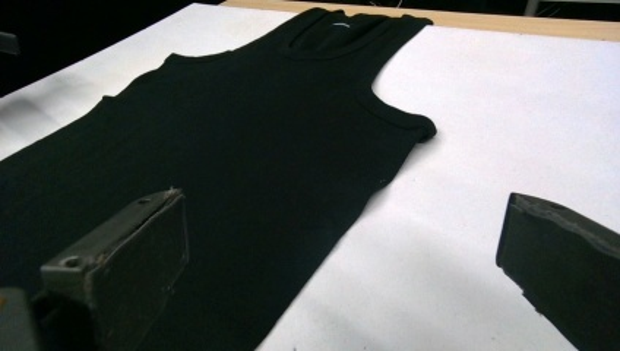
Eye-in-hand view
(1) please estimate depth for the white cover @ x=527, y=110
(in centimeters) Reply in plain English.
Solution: Its depth is about 25.2 cm.
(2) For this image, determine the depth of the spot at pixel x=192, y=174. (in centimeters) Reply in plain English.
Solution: 26.4 cm, roughly.
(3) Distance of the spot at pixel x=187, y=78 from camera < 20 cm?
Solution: no
